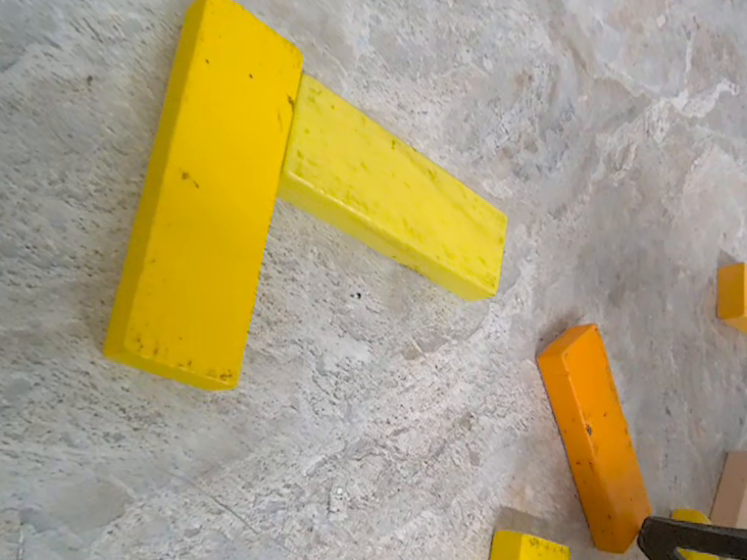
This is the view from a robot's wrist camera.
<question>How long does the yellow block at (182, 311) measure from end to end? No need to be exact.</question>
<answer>0.09 metres.</answer>
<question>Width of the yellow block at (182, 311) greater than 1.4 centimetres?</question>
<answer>Yes.</answer>
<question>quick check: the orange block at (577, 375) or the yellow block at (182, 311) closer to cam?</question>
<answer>The yellow block.</answer>
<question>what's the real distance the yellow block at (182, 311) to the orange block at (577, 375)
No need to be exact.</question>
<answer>0.16 metres.</answer>
